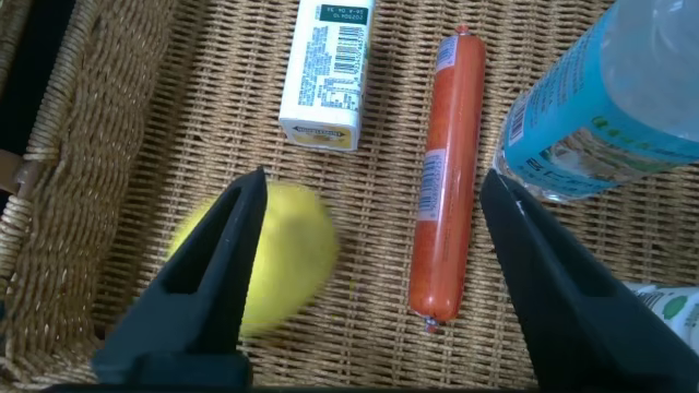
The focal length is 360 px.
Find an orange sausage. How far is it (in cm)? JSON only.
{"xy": [442, 229], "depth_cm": 18.8}
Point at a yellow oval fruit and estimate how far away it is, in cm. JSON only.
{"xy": [297, 246], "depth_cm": 17.6}
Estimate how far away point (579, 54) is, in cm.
13.6
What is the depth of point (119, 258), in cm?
21.2
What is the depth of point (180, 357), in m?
0.063
